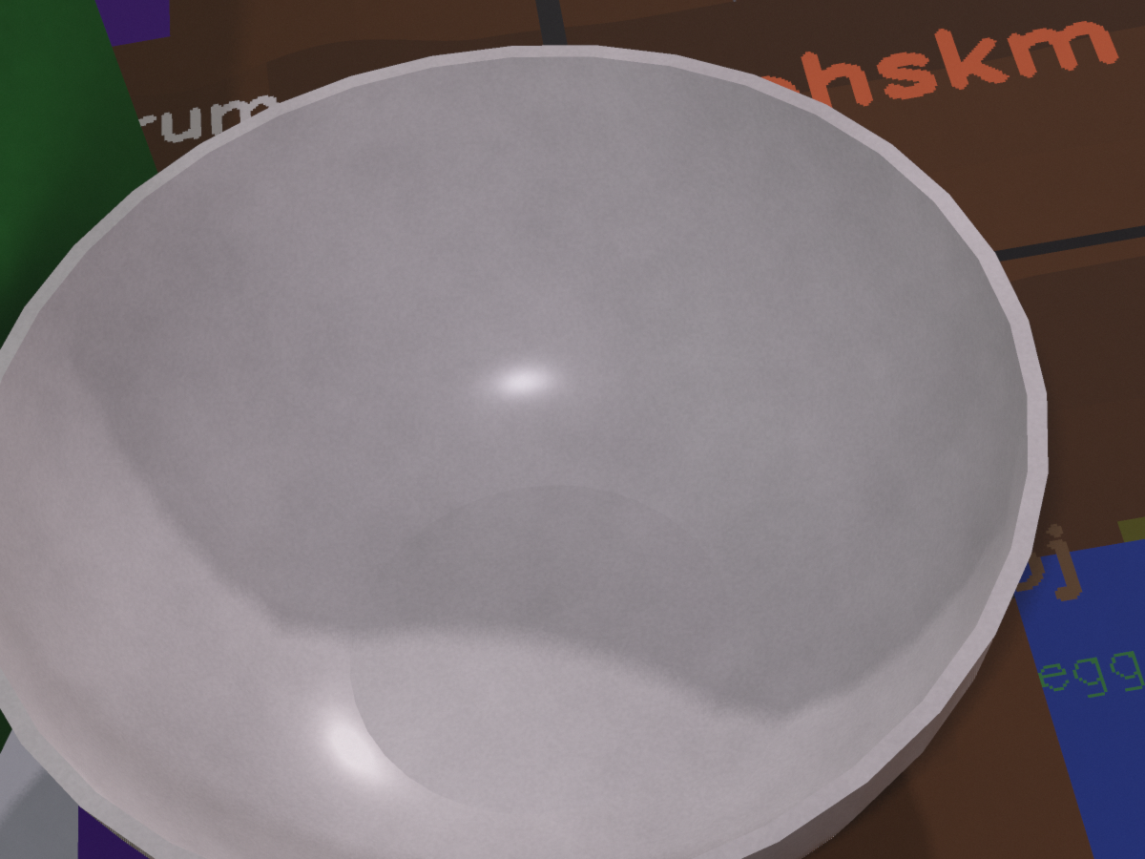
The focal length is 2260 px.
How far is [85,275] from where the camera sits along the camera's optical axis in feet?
1.277

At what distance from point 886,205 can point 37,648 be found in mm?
159

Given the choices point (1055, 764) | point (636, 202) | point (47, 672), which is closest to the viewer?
point (47, 672)

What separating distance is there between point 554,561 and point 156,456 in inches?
2.94

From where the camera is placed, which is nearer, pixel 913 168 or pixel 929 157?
pixel 913 168

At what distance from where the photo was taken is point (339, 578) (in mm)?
417

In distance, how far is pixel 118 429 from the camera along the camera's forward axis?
39.9cm

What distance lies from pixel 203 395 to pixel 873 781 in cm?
15.8

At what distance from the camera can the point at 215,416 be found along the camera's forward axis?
1.359 ft

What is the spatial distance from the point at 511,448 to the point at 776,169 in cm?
7.5

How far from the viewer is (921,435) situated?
386 millimetres

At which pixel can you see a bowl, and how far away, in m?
(512, 472), 0.429 m

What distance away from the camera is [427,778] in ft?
1.282

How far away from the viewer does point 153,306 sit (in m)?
0.403

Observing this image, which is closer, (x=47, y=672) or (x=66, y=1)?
(x=47, y=672)

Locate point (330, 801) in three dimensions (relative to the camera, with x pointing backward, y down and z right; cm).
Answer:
(-38.6, 6.3, -4.1)

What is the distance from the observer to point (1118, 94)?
479 millimetres

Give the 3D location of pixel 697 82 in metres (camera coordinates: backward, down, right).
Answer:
(-0.400, -0.061, 0.022)
